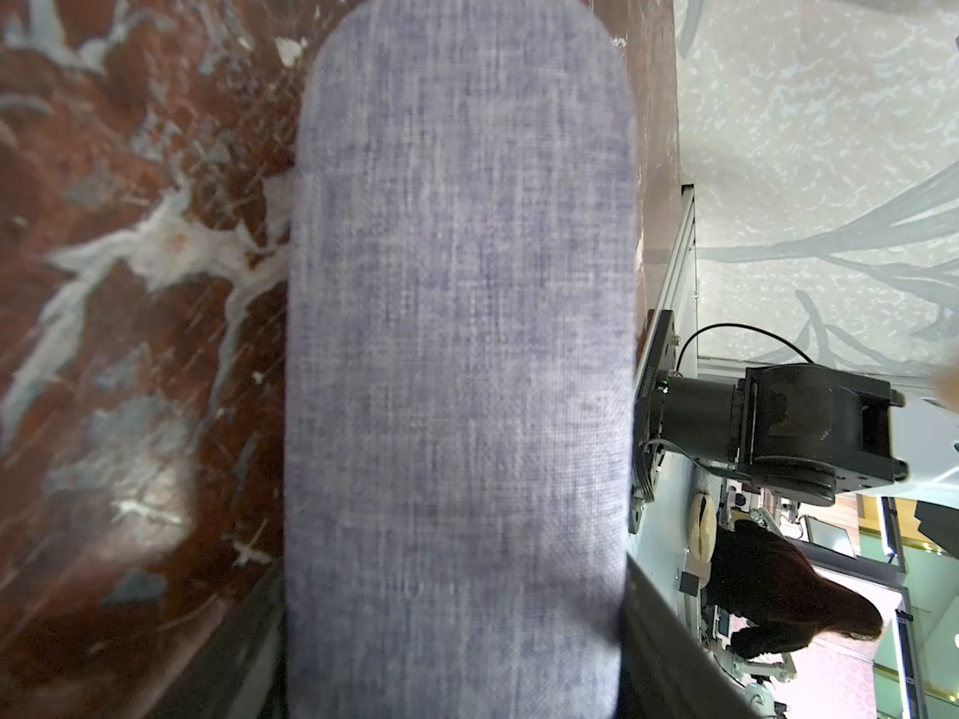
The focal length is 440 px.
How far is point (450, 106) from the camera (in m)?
0.071
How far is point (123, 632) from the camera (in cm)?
7.2
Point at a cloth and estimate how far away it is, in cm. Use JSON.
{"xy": [461, 354], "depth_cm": 6.9}
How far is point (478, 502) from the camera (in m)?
0.069
